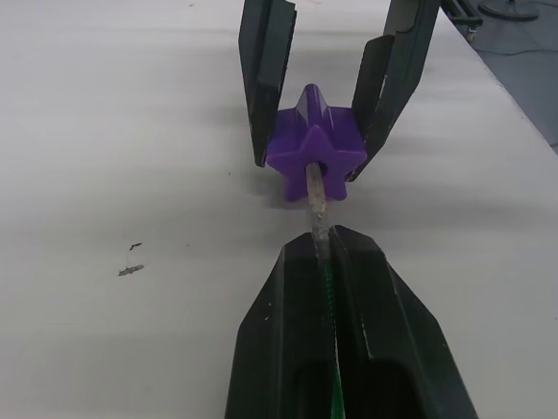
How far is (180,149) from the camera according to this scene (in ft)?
0.538

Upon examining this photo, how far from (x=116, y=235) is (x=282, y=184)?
6.2 centimetres

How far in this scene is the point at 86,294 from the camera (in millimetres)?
113

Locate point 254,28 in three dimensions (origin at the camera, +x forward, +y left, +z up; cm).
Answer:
(11.6, 0.7, 5.6)

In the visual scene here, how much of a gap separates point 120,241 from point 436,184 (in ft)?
0.387

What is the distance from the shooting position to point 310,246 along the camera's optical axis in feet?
0.278

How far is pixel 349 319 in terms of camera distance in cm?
6.7

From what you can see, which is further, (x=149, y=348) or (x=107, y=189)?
(x=107, y=189)

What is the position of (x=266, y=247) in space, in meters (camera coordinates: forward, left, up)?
(0.124, 0.004, -0.012)

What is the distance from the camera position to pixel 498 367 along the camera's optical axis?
0.096m

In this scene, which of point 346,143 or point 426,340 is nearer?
point 426,340

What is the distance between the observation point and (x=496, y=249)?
0.407 ft

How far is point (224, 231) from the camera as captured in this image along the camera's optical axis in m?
0.129

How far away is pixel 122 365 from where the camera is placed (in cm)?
9.8

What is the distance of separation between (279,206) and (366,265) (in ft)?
0.222

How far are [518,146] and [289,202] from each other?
0.366 ft

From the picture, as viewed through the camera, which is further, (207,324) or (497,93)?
(497,93)
